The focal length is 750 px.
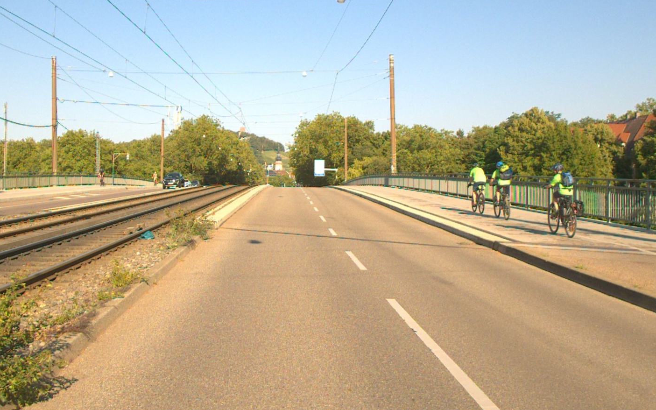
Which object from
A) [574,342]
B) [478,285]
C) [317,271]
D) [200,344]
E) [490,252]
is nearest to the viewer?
[200,344]

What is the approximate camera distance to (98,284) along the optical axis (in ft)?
32.4

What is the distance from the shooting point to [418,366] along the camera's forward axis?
20.7ft

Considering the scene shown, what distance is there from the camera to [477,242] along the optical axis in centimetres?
1818

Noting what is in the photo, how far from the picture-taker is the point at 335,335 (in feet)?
24.6

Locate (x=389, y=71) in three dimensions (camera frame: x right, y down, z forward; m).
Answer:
(5.54, -11.49, 68.16)

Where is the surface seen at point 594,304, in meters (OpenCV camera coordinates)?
(3.39, 1.20, 9.80)

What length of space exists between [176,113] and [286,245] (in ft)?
176

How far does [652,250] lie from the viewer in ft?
47.3

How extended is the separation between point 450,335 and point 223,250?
8.32 metres

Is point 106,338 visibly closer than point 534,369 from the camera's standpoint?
No

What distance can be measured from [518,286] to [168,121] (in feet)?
196

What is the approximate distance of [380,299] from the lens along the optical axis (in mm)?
9747

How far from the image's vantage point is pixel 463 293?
34.3ft

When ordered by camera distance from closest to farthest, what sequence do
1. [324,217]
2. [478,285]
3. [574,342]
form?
[574,342], [478,285], [324,217]

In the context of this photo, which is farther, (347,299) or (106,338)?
(347,299)

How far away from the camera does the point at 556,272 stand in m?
12.9

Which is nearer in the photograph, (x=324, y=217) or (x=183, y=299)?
(x=183, y=299)

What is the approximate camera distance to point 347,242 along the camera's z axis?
57.4 ft

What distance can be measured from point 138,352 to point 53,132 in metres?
65.6

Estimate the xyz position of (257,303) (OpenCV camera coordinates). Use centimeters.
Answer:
(-87, 115, 930)

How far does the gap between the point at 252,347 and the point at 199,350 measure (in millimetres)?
495

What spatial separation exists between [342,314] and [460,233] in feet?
39.2
